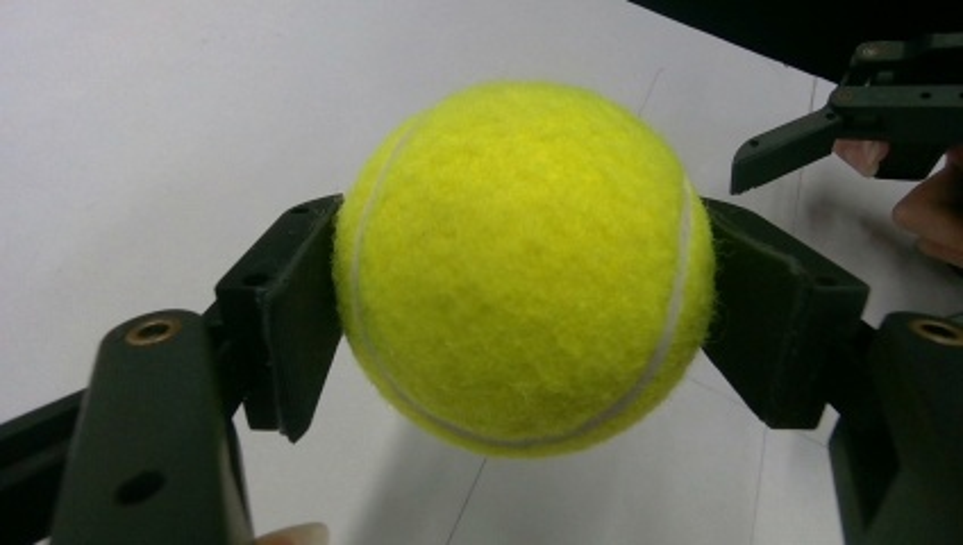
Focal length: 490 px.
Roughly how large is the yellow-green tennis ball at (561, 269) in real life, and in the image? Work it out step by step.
Actual span ~ 6.7 cm
Edge pixels: (335, 269), (712, 269)
Apparent span = 712 - 335 = 377 px
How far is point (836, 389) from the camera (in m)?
0.075
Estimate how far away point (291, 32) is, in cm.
26.3
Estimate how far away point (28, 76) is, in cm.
21.9
